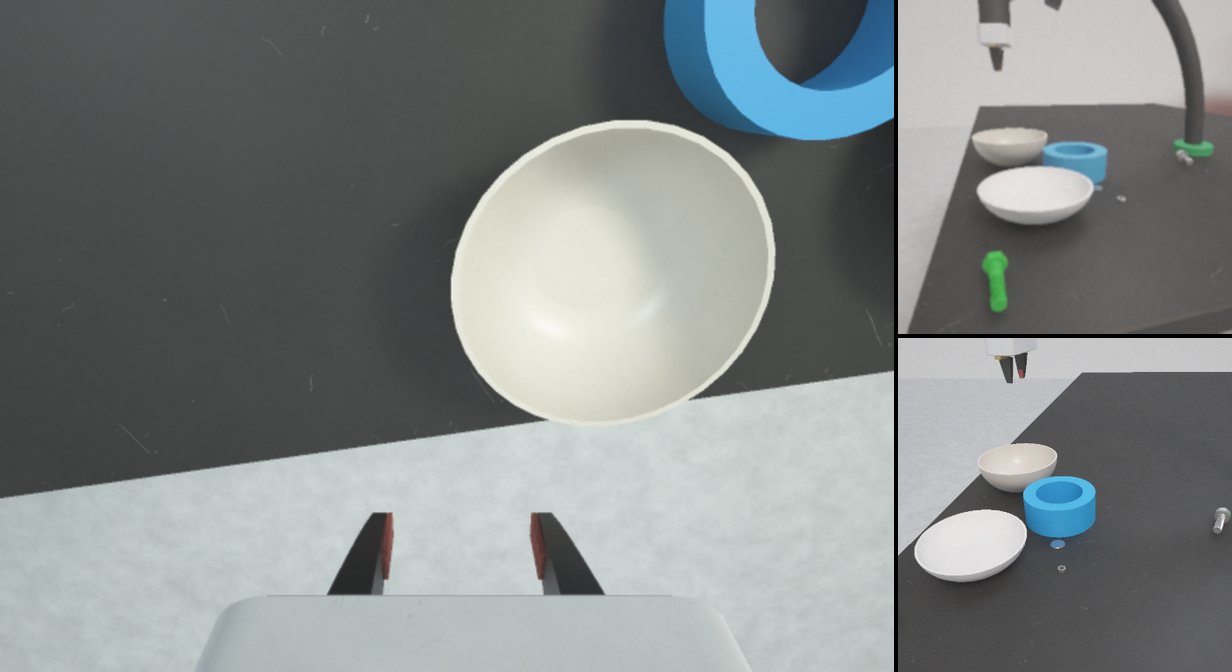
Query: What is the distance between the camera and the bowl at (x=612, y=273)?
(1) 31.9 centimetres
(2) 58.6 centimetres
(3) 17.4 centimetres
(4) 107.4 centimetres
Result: 1
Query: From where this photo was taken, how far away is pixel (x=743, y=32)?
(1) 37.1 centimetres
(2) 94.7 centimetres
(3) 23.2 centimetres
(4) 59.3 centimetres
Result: 3
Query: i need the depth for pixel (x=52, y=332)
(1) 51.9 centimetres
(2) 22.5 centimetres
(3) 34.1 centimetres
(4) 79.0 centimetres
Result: 3
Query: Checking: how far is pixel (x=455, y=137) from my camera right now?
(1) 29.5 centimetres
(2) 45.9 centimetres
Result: 1
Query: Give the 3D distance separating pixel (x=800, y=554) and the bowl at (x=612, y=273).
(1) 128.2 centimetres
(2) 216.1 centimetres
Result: 1
